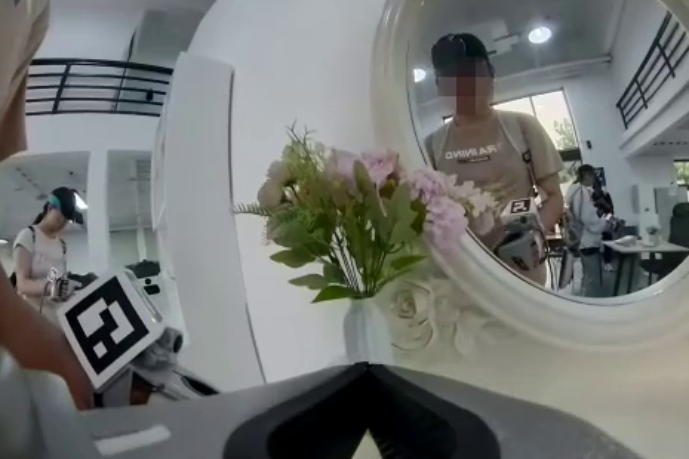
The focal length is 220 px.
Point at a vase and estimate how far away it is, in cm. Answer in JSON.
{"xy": [366, 338], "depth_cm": 25.3}
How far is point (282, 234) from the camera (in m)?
0.24
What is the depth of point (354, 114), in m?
0.37
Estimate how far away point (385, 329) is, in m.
0.27
